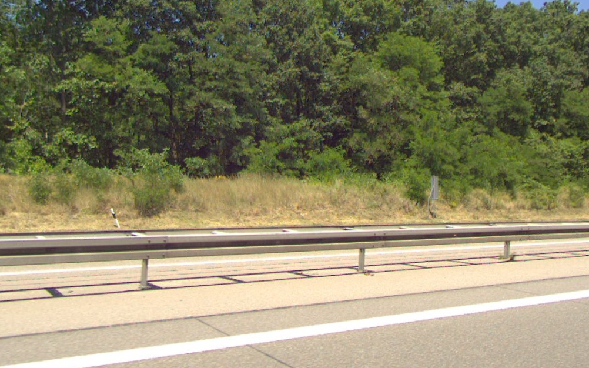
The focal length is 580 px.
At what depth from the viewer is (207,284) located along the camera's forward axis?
322 inches

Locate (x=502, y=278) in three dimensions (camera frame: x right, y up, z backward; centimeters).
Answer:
(329, -144, -951)

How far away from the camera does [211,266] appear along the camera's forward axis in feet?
33.6

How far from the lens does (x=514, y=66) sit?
2816 inches

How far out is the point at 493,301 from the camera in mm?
7532

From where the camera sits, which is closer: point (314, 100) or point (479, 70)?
point (314, 100)

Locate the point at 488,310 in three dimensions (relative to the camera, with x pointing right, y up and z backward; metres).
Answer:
(2.27, -1.44, -7.03)

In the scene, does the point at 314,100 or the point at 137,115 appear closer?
the point at 137,115

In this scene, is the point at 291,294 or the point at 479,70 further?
the point at 479,70

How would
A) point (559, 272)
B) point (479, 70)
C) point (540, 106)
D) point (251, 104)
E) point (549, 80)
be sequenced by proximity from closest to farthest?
point (559, 272)
point (251, 104)
point (479, 70)
point (549, 80)
point (540, 106)

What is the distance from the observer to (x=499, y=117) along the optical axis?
68158 millimetres

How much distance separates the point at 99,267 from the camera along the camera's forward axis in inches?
391

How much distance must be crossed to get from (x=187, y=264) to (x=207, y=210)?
20222 mm

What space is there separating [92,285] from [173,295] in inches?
52.7

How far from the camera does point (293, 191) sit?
35477mm

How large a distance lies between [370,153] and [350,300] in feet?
156

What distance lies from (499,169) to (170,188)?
2923cm

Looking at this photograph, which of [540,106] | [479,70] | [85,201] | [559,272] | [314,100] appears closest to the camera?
[559,272]

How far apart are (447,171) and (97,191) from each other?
28530mm

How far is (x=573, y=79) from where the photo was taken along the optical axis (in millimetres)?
71701

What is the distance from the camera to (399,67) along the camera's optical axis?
51965 mm

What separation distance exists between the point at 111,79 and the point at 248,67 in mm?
9574

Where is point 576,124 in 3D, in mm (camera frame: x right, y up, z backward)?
(32524, 6616, -69669)
